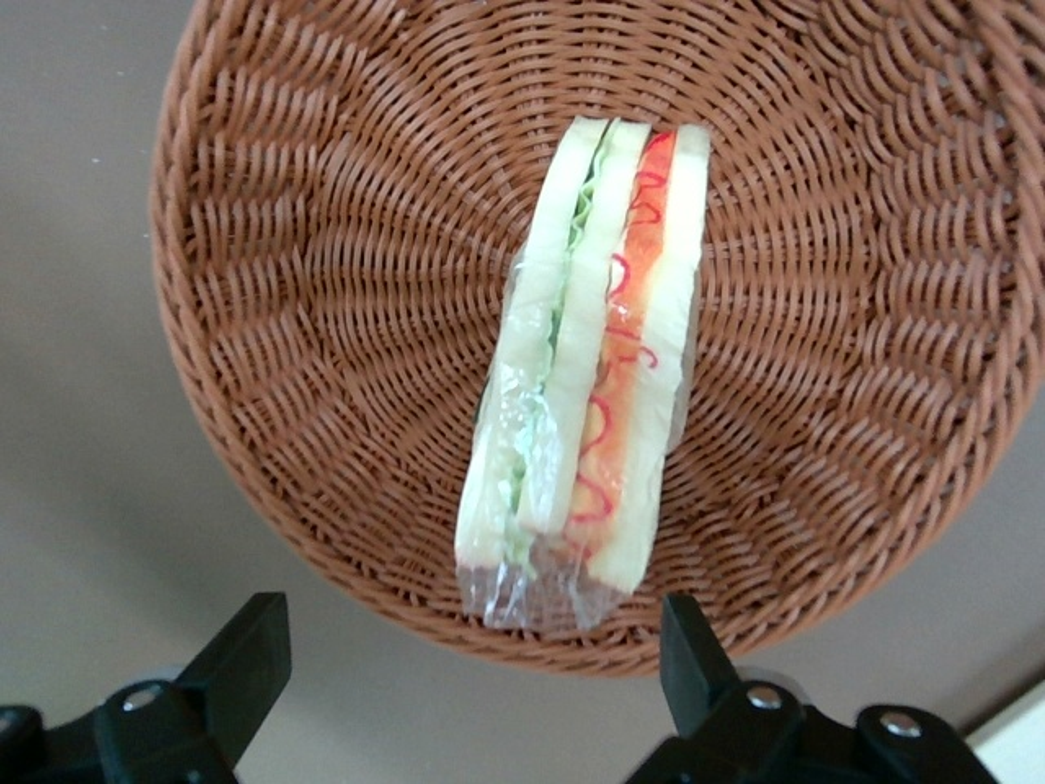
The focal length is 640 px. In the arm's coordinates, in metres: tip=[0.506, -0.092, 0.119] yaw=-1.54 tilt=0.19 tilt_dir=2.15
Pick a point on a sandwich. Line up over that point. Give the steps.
Sandwich: pixel (588, 376)
Where the gripper would land: (479, 603)
Error right in the picture ≈ 0.026 m
Error up in the picture ≈ 0.055 m
Picture right, in the arm's axes = (cos(yaw), sin(yaw)) = (cos(-1.54), sin(-1.54)) = (0.031, -1.000)
Picture up, in the arm's axes = (-sin(yaw), cos(yaw)) = (1.000, 0.031)
Move = error right · picture right + error up · picture up = 0.026 · (0.031, -1.000) + 0.055 · (1.000, 0.031) = (0.056, -0.024) m
Goal = tip + move = (0.506, -0.092) + (0.056, -0.024) = (0.562, -0.116) m
Distance to move = √(0.056² + (-0.024)²) = 0.061 m
Already lined up (within 0.02 m)? 0.061 ≥ 0.02, so no
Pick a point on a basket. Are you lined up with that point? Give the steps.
Basket: pixel (296, 294)
Where the gripper would land: (479, 603)
Error right in the picture ≈ -0.100 m
Error up in the picture ≈ 0.067 m
Picture right, in the arm's axes = (cos(yaw), sin(yaw)) = (cos(-1.54), sin(-1.54)) = (0.031, -1.000)
Picture up, in the arm's axes = (-sin(yaw), cos(yaw)) = (1.000, 0.031)
Move = error right · picture right + error up · picture up = -0.100 · (0.031, -1.000) + 0.067 · (1.000, 0.031) = (0.064, 0.102) m
Goal = tip + move = (0.506, -0.092) + (0.064, 0.102) = (0.570, 0.010) m
Distance to move = √(0.064² + 0.102²) = 0.120 m
Lined up (within 0.02 m)? 0.120 ≥ 0.02, so no
